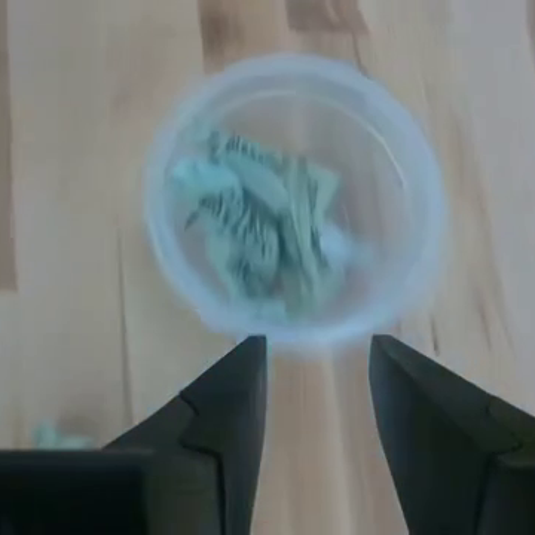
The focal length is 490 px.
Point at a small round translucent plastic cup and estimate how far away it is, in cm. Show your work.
Pixel: (293, 101)
Edges: (144, 200), (445, 200)
Span in the image = 445 − 144 = 301 px
True span ≈ 10.7 cm
Distance = focal length × true span / span in the image = 490 × 10.7 / 301 = 17.4 cm
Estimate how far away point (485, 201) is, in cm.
24.0
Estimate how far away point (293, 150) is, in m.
0.23
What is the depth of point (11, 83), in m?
0.22
